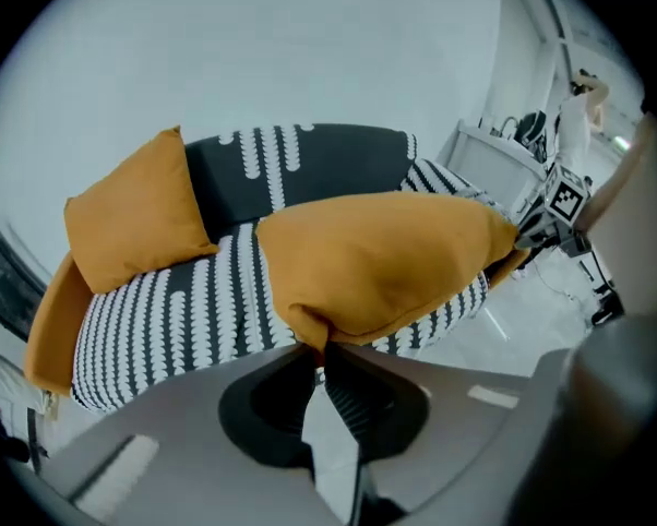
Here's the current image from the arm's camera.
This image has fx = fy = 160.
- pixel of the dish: No dish visible
- pixel 178,204 distance from lens: 32.3 centimeters
- more remote of the backrest at pixel 305,168 and pixel 214,358: The backrest at pixel 305,168
- pixel 251,201 distance from lens: 53.1 centimeters
